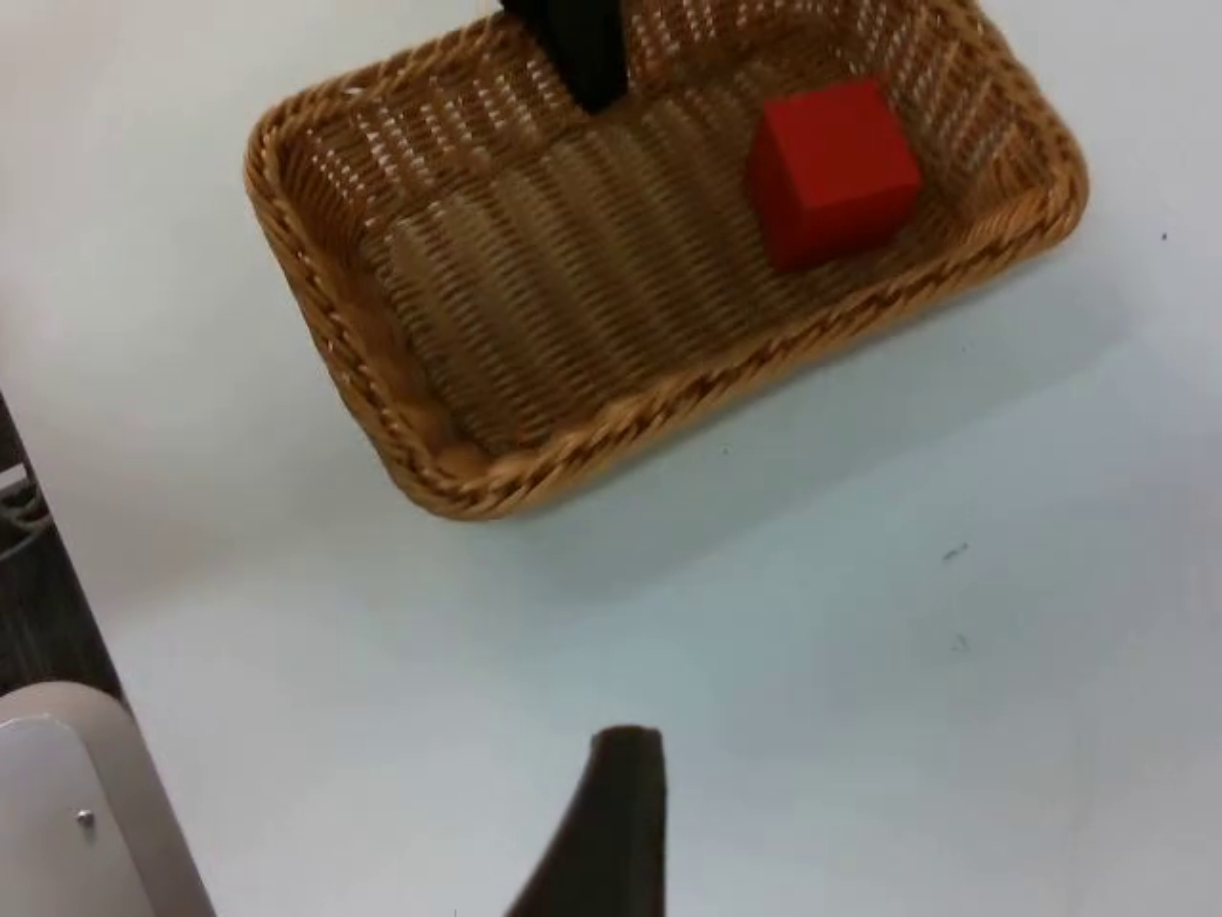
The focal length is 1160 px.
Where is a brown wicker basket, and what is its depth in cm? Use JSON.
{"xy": [537, 285], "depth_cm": 49.3}
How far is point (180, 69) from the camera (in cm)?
54.9
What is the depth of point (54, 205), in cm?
52.5
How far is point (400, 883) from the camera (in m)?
0.425
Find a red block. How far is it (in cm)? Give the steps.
Pixel: (833, 176)
Edges: (809, 94), (853, 252)
Apparent size = √((853 - 809)² + (252 - 94)²) = 164 px
Actual size ≈ 6.5 cm
Depth = focal length × actual size / apparent size = 1160 × 6.5 / 164 = 46.0 cm
